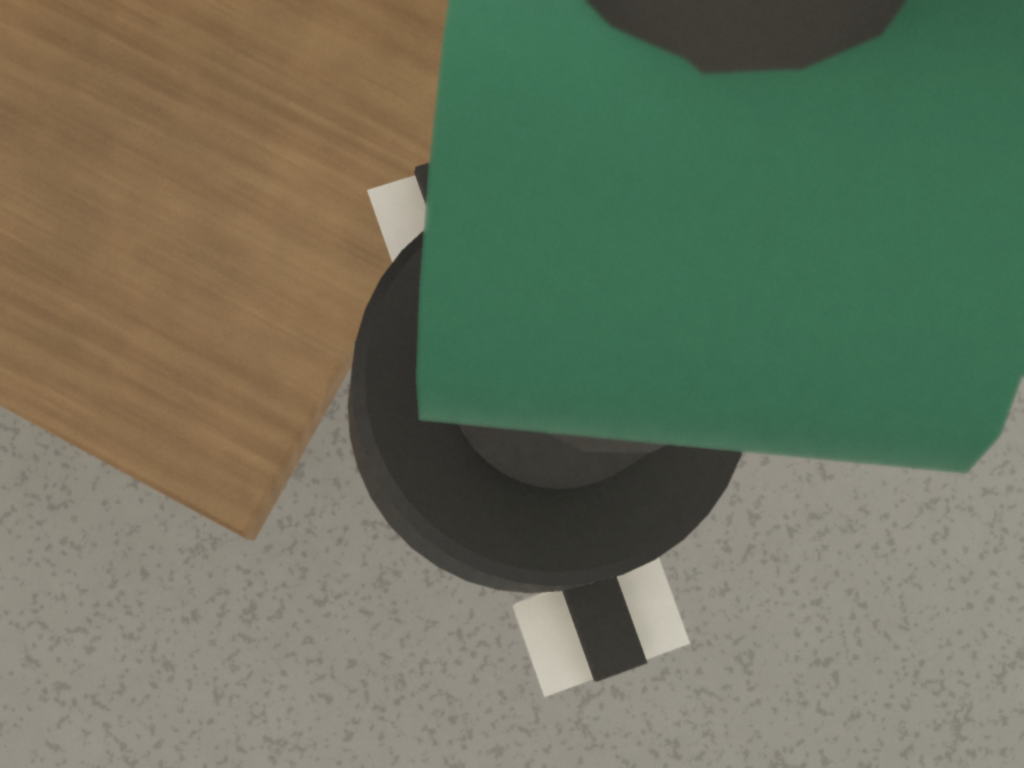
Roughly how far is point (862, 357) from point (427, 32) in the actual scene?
Best guess: 53.9 cm.
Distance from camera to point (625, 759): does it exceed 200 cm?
No.
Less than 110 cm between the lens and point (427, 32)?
Yes.
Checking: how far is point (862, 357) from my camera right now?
18.9 cm.
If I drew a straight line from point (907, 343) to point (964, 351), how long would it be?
The distance is about 0.6 cm.
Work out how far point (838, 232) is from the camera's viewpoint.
Roughly 18.3 cm.
